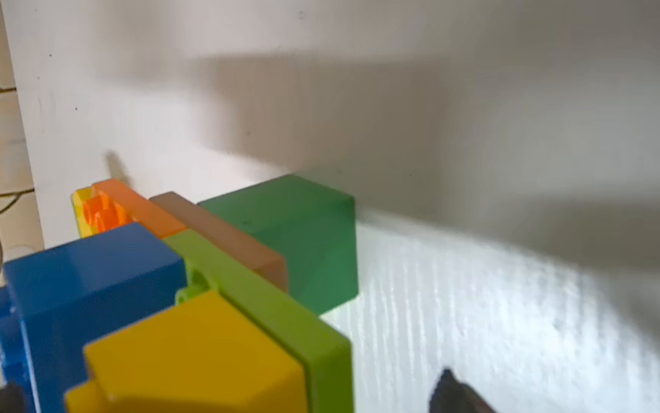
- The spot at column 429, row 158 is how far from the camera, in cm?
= 13.4
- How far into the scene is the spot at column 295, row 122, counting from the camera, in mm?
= 164
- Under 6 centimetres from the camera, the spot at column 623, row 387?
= No
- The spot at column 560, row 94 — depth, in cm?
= 10.9
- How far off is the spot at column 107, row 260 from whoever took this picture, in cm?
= 11.6
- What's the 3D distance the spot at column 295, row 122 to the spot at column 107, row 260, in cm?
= 7.4
